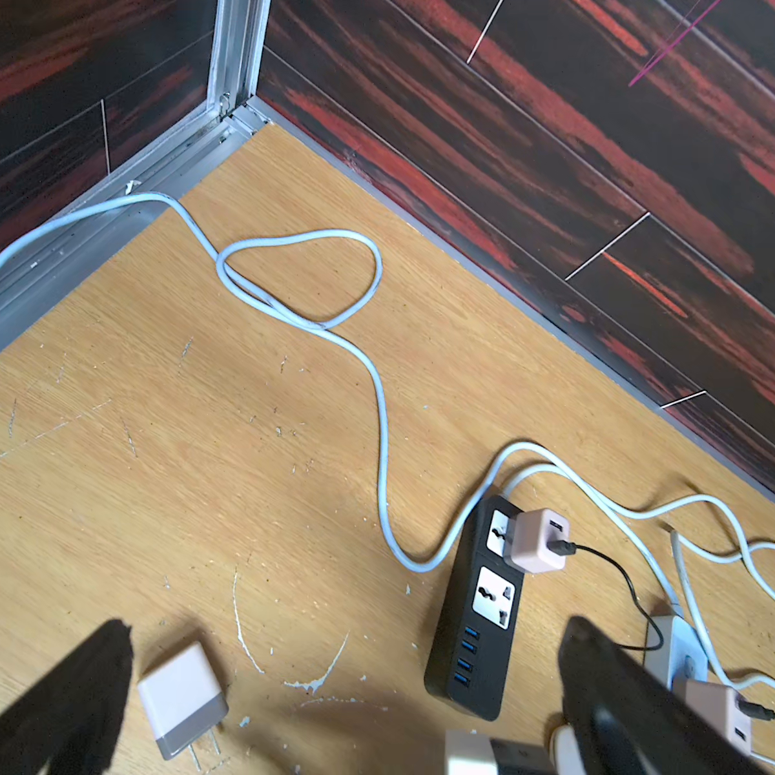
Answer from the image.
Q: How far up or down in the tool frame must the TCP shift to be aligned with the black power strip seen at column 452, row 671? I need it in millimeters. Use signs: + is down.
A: 225
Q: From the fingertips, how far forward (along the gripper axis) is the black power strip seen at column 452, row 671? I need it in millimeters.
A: 135
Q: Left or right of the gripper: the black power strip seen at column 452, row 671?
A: right
